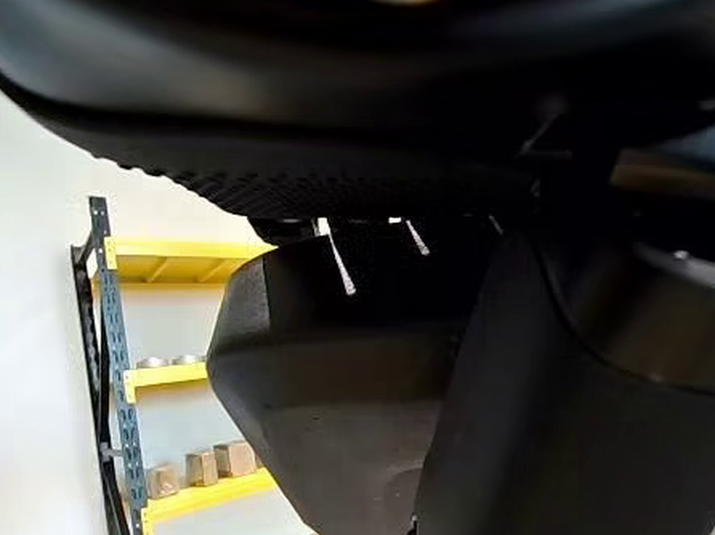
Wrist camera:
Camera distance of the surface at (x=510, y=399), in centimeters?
6.6 centimeters

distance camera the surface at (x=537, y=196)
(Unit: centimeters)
6.1 centimeters

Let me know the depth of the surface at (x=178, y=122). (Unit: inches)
2.5 inches

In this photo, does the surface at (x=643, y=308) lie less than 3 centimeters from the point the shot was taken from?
no

